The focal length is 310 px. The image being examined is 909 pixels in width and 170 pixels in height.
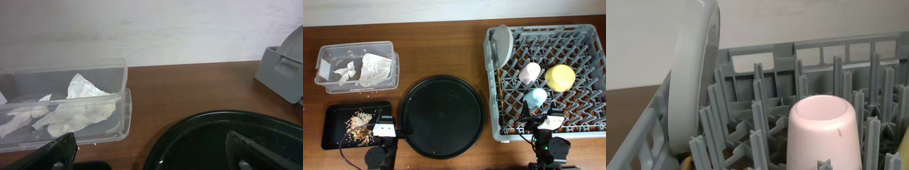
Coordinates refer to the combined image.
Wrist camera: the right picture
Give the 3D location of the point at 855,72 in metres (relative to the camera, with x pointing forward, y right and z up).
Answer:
(0.470, 0.154, 0.020)

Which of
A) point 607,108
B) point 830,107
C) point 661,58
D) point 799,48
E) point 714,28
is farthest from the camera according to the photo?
point 661,58

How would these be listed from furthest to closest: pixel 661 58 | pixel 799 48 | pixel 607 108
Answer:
pixel 661 58 > pixel 607 108 > pixel 799 48

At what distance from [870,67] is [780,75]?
0.140 meters

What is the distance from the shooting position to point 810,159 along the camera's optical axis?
258 millimetres

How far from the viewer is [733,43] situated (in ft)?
2.046

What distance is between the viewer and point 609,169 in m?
0.246

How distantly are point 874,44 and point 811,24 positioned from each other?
0.168m

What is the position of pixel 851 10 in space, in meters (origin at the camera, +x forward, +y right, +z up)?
(0.597, 0.184, 0.146)

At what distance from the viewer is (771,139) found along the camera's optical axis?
0.390 m

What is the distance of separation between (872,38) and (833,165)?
27.7 cm

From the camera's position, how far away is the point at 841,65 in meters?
0.440

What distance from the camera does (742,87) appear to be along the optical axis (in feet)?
1.613

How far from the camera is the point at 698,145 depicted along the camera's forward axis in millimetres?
282

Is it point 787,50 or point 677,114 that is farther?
point 787,50

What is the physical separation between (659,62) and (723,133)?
0.957 feet

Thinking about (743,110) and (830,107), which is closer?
(830,107)

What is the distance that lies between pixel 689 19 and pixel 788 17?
337 mm

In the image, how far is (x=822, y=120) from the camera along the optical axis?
249 mm

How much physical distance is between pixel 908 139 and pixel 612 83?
58.0cm

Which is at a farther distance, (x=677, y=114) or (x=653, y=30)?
(x=653, y=30)

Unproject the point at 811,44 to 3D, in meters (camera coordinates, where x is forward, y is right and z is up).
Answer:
(0.465, 0.083, 0.061)

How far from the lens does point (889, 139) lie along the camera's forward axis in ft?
1.221
